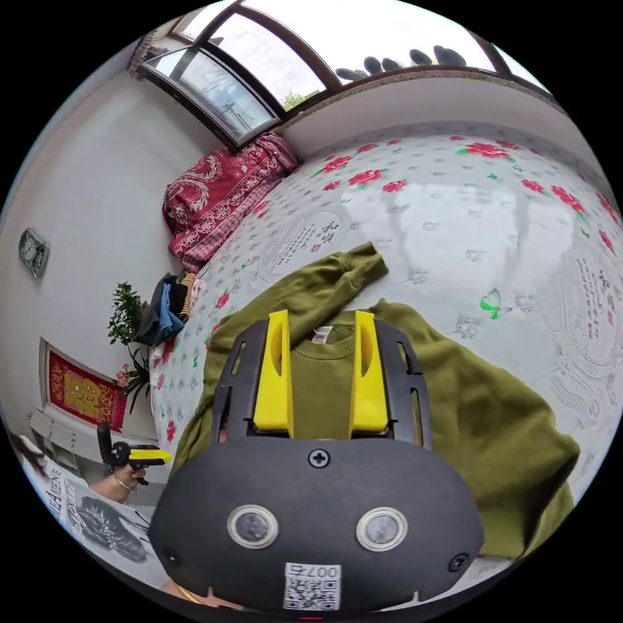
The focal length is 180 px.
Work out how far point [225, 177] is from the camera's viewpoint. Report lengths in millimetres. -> 800 mm
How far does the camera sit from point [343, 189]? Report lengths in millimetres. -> 488 mm
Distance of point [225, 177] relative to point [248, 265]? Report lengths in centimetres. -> 76 cm
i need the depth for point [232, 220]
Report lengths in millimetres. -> 893 mm
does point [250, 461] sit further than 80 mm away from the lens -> no
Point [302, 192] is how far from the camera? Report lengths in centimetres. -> 65 cm
